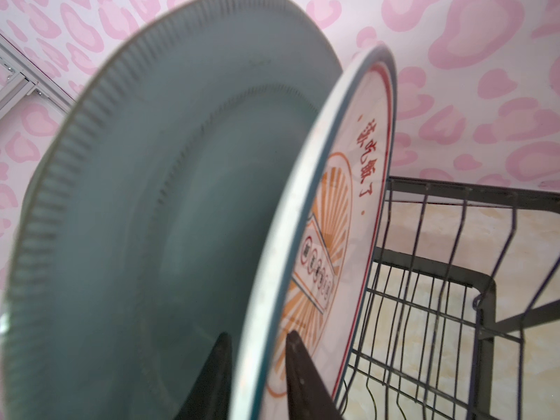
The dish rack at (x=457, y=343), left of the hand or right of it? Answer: Right
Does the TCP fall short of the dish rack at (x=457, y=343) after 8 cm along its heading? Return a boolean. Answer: True
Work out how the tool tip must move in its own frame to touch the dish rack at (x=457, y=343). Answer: Right: 26.9 cm; down: 19.8 cm; forward: 13.9 cm
